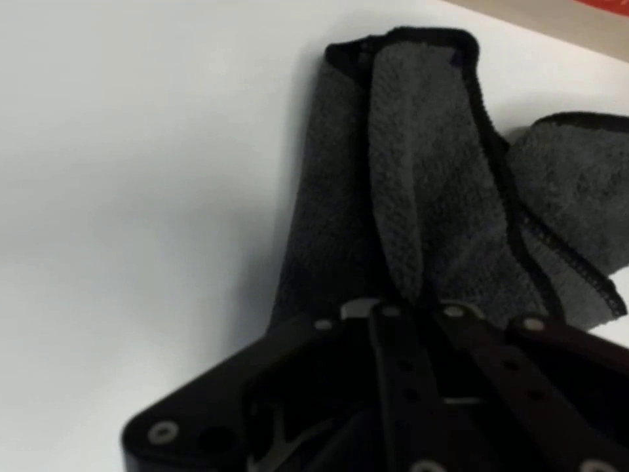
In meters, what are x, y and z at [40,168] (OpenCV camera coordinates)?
(-0.108, -0.027, 0.188)

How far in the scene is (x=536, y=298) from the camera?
6.53 inches

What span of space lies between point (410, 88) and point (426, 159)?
2.7cm

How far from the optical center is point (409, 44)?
182mm

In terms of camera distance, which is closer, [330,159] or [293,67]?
[330,159]

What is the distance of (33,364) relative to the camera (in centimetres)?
18.2

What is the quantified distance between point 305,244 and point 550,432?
4.20 inches

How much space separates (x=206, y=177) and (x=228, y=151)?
14mm

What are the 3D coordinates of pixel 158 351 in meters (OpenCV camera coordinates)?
(-0.061, 0.045, 0.187)

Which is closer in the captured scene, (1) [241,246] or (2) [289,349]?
(2) [289,349]

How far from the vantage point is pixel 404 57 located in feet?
0.584

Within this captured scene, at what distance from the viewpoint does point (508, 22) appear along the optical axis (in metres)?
0.213

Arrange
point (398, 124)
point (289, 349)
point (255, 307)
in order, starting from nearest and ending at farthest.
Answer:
point (289, 349) → point (398, 124) → point (255, 307)

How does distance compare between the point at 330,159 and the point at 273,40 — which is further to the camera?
the point at 273,40

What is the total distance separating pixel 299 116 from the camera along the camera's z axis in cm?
20.0

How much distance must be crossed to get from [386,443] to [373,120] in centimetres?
12.1

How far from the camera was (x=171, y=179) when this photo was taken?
7.59 inches

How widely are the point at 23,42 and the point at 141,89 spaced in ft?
0.164

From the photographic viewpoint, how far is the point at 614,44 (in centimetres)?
21.2

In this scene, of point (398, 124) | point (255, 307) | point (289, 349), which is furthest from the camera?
point (255, 307)

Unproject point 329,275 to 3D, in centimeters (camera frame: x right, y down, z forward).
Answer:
(0.5, 1.4, 17.0)

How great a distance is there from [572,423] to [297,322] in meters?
0.062

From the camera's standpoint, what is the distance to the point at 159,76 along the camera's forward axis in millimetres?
195
